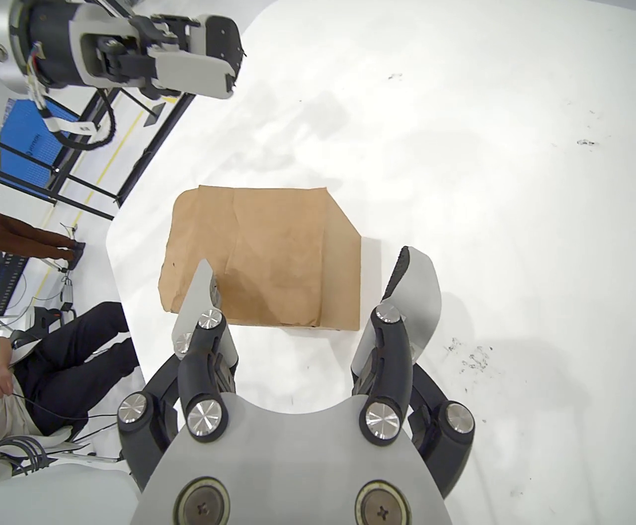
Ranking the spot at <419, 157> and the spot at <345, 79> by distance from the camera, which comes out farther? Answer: spot at <345, 79>
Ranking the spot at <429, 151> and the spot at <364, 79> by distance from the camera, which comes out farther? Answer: spot at <364, 79>
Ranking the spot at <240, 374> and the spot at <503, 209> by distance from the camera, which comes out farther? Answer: spot at <240, 374>
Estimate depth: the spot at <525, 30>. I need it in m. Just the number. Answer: 0.179
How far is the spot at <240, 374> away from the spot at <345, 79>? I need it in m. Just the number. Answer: 0.349
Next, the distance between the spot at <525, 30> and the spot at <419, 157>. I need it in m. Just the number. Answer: 0.156
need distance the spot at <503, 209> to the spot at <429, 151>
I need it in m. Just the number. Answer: 0.077
